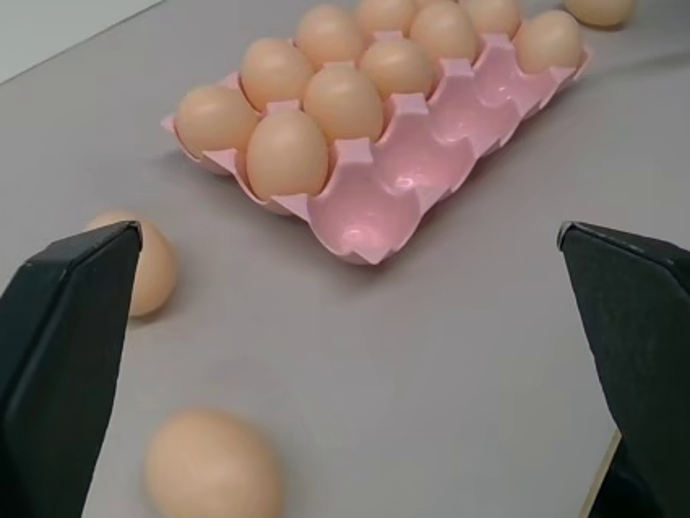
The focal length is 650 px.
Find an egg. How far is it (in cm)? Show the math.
Location: (213, 470)
Endpoints: (145, 479), (283, 479)
Size in the image = 283 - 145 = 138 px
Real size ~ 4.2 cm
Distance from the camera = focal length * real size / size in the image = 650 * 4.2 / 138 = 19.8 cm
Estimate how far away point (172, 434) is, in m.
0.20
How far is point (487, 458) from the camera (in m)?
0.22
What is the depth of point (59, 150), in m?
0.33
